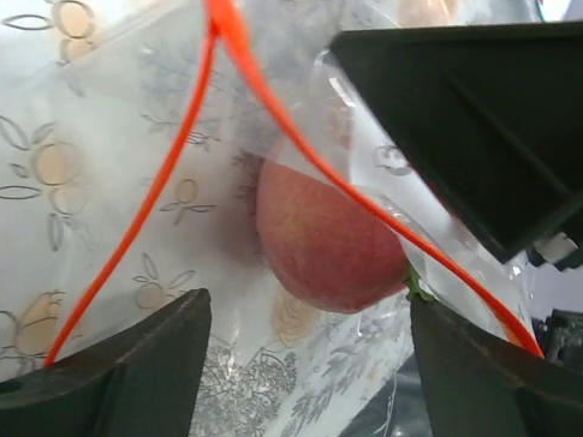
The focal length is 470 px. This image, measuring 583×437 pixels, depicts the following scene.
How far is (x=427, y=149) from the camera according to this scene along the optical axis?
13.1cm

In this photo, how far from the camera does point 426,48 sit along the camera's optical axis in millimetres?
128

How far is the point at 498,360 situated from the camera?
0.09m

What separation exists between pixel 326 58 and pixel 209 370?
4.79 inches

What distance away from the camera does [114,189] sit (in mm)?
139

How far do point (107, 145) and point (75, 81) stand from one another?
1.9cm

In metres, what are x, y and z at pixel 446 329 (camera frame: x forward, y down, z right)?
(0.107, 0.026, 0.036)

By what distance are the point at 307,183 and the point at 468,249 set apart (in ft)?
0.19

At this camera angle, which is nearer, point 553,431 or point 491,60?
point 553,431

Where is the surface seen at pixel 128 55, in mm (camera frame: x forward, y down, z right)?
(136, -45, -46)

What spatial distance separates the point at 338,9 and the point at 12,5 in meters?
0.13

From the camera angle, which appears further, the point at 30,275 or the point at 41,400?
the point at 30,275

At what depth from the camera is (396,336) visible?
31.8 centimetres

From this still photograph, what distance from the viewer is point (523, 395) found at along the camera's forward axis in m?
0.07

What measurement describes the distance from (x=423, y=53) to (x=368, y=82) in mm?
16

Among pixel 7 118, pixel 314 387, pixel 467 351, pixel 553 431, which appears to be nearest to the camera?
pixel 553 431

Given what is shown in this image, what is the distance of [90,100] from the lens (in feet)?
0.43

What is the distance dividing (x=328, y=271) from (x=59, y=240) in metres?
0.08

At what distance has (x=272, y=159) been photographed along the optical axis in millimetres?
177

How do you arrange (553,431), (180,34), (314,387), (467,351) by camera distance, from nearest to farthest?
(553,431), (467,351), (180,34), (314,387)

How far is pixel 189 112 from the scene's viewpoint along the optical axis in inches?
6.11

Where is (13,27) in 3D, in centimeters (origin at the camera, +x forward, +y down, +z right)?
(11.3, -4.4, -6.4)

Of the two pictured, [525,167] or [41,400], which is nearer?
[41,400]
